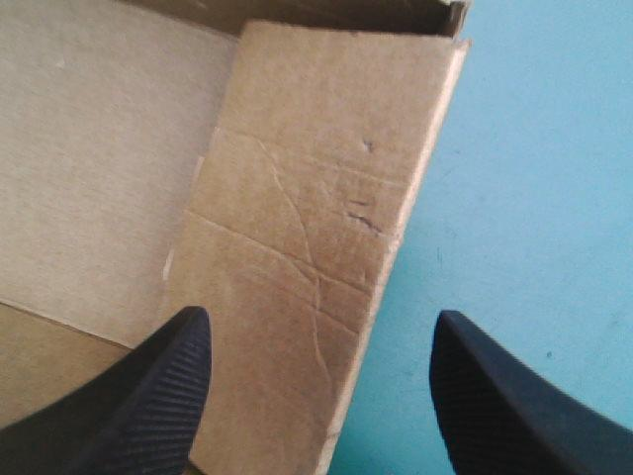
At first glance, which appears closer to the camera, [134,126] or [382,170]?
[382,170]

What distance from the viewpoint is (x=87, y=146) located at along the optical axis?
0.264 meters

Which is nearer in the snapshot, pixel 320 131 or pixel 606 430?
pixel 606 430

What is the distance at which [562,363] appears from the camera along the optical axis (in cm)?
25.5

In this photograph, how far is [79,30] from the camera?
258mm

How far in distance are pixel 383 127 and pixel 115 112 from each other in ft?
0.546

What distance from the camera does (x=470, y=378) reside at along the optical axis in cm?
9.6

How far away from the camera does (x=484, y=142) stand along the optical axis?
0.251 meters

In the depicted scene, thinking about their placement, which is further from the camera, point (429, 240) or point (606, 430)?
point (429, 240)

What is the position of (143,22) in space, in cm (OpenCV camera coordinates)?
(-8.9, -10.0, 25.6)

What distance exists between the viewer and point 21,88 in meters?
0.263

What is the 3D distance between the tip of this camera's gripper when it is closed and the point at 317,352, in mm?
45

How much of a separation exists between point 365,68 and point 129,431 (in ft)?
0.427

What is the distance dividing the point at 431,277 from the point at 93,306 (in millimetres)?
184

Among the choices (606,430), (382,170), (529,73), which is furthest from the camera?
(529,73)

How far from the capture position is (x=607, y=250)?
0.823ft

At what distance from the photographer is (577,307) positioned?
0.831 ft

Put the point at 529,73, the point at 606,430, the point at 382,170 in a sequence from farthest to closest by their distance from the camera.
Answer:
the point at 529,73, the point at 382,170, the point at 606,430

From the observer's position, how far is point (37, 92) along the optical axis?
0.263m

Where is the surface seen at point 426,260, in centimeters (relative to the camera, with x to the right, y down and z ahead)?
(5.8, 2.4, 25.6)

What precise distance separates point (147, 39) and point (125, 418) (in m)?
0.228

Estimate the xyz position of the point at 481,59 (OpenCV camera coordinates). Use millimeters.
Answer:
(83, -78, 247)

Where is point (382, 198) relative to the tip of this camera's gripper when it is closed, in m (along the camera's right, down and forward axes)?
(0.020, -0.037, 0.034)

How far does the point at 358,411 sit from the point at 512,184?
5.66 inches

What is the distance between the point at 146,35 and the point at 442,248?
0.624 ft

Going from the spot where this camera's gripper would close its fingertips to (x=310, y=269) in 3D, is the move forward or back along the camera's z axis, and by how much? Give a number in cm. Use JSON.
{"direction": "forward", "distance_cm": 4.8}

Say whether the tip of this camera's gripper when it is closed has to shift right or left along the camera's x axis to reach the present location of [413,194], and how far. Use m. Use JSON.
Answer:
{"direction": "right", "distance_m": 0.029}
